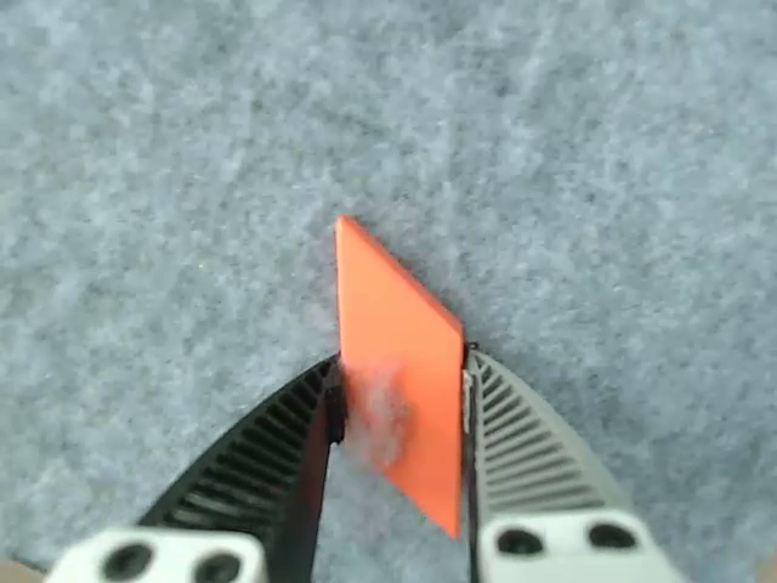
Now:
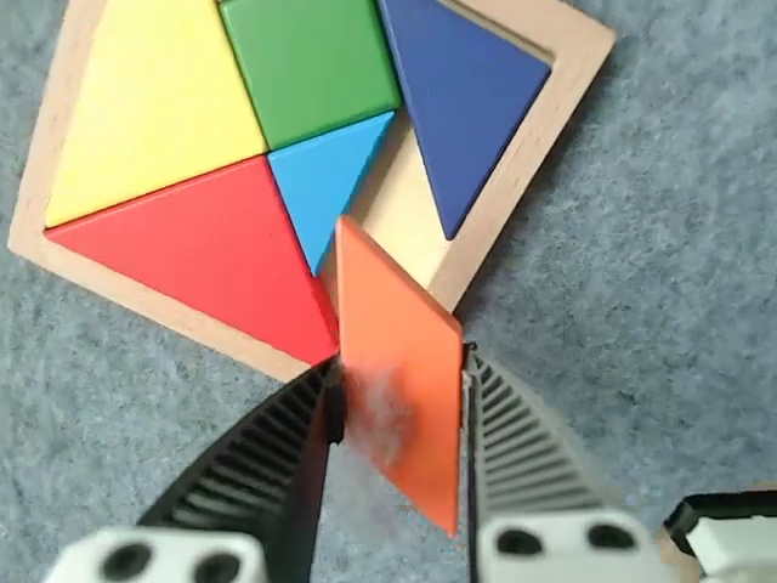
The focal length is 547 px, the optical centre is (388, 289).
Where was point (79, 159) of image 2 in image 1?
out of view
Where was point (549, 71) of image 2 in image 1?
out of view
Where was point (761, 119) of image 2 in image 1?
out of view
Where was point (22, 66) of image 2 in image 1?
out of view
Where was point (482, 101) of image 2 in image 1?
out of view
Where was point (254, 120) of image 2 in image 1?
out of view
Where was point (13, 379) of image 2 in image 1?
out of view
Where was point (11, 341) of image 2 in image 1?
out of view
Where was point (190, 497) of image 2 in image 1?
on the gripper
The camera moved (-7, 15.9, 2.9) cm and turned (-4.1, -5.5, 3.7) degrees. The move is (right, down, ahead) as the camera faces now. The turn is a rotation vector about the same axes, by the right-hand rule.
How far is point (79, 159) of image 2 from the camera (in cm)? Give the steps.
In image 1: out of view, so can't triangulate
Depth by eye ≈ 14.6 cm
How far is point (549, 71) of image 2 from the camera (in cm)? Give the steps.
In image 1: out of view, so can't triangulate
Depth by eye ≈ 12.9 cm
